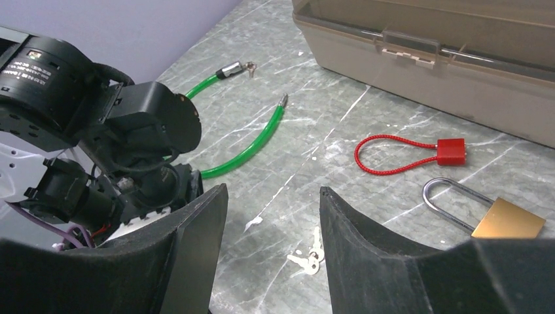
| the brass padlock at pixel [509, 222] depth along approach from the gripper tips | 58 mm |
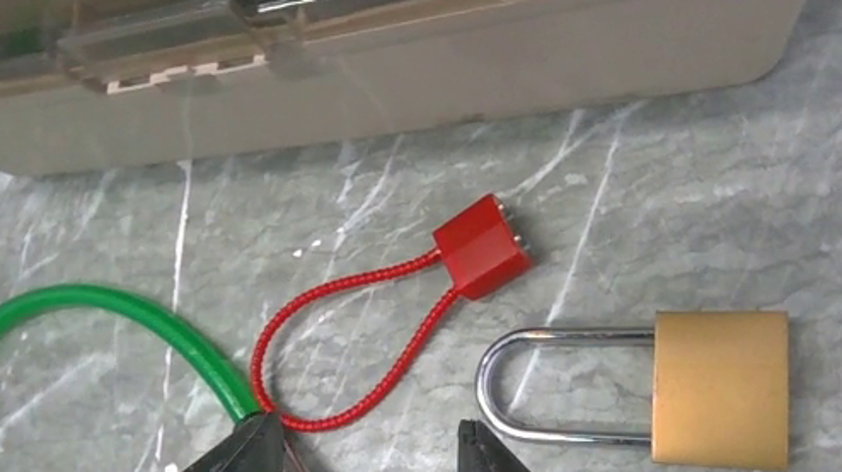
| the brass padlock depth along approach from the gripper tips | 79 mm |
